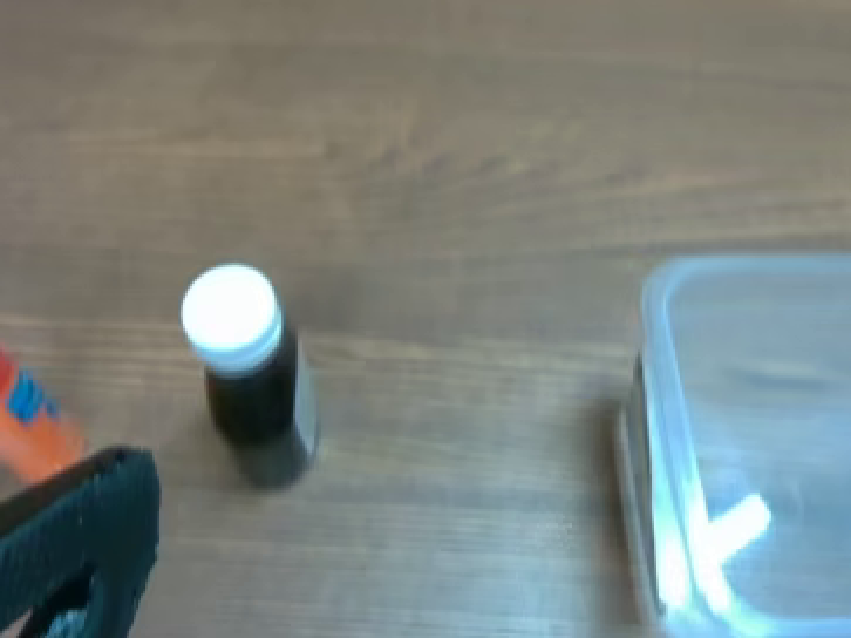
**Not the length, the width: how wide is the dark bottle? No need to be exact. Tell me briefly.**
Approximately 35 millimetres.

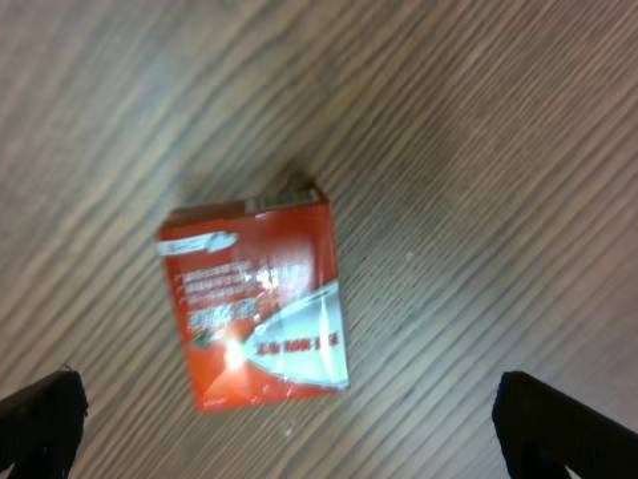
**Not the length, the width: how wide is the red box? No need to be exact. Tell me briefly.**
Approximately 68 millimetres.

